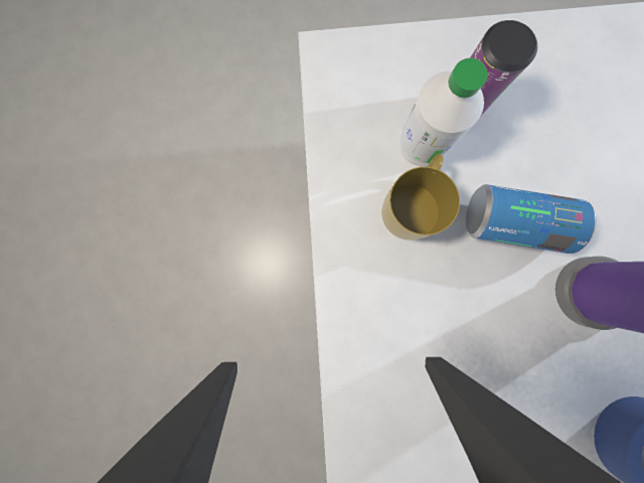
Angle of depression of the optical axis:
84°
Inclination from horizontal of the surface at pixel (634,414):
90°
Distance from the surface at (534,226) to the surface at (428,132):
6 in
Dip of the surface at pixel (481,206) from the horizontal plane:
89°
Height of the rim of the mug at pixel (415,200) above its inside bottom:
3 in
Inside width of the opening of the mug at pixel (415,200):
3 in
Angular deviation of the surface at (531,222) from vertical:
70°
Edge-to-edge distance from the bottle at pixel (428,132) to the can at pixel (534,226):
2 in
